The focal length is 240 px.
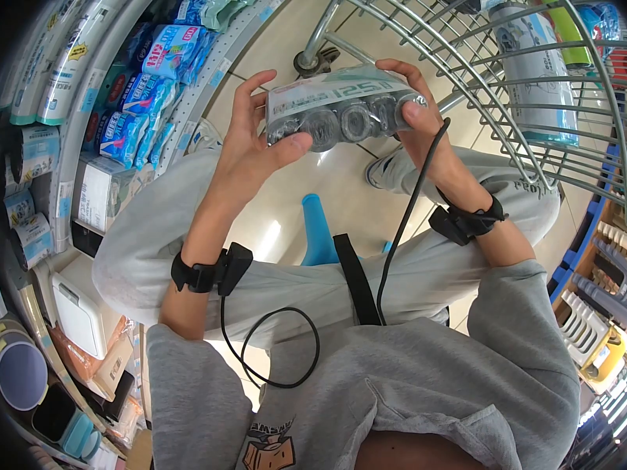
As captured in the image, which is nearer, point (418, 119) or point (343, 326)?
point (418, 119)

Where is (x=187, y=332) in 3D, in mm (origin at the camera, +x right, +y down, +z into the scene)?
(-159, 120, 254)

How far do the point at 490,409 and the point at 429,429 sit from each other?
0.162 feet

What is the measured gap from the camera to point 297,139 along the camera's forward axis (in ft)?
0.565

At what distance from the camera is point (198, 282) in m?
0.243

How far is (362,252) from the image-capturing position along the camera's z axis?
0.816m

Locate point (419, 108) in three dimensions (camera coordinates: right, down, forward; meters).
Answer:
(0.084, -0.103, 0.163)

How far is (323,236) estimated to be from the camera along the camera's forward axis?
587 millimetres

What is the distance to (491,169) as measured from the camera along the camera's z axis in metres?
0.340

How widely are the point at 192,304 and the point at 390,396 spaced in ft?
0.775

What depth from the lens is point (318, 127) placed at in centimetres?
17.9

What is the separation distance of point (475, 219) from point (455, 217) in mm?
38

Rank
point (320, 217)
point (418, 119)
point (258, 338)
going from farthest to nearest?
point (320, 217) > point (258, 338) > point (418, 119)

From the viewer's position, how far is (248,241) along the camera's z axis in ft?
2.560

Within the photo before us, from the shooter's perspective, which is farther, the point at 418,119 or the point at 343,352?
the point at 343,352

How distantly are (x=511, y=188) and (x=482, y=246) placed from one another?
0.118 metres

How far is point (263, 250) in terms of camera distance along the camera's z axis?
790mm

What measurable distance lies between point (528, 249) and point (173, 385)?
0.482 metres

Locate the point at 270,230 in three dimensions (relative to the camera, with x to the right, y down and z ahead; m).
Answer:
(-0.138, -0.014, 0.769)

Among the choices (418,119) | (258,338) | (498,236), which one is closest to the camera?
(418,119)

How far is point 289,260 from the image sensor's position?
2.633ft

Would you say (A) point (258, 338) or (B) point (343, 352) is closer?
(B) point (343, 352)

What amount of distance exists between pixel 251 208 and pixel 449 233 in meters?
0.590
